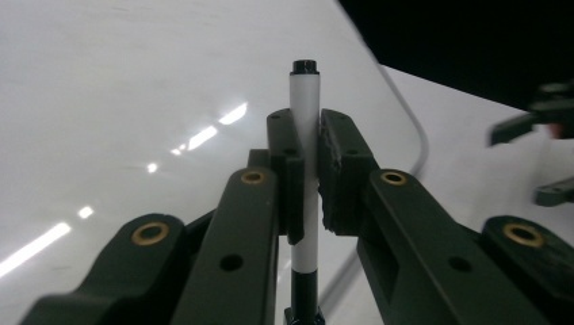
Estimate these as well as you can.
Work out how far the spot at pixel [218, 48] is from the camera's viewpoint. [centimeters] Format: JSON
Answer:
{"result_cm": 22.4}
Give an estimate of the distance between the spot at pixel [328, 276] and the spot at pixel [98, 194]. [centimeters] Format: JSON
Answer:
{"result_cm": 16.2}
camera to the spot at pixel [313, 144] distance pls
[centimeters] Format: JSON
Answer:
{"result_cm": 10.7}
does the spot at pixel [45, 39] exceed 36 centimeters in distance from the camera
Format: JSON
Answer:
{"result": false}
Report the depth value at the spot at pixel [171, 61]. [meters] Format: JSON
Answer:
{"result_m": 0.202}
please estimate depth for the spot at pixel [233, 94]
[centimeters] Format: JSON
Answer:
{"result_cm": 22.1}
